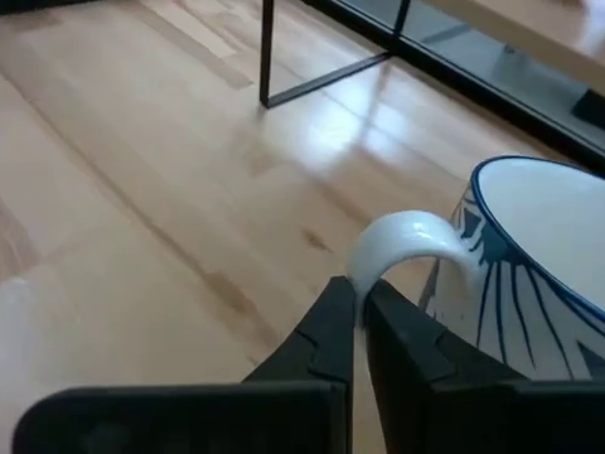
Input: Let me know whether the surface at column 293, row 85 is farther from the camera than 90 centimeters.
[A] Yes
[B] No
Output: [B]
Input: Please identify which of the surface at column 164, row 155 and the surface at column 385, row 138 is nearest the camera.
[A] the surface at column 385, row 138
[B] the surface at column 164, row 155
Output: [B]
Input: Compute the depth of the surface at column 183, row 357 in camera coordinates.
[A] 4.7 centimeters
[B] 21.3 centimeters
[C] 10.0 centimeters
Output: [B]
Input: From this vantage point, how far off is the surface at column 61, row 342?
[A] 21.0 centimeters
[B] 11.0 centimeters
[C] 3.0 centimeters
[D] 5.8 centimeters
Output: [A]
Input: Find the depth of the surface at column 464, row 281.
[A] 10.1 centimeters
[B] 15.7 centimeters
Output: [A]
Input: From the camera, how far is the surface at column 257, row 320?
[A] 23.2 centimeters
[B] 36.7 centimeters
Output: [A]
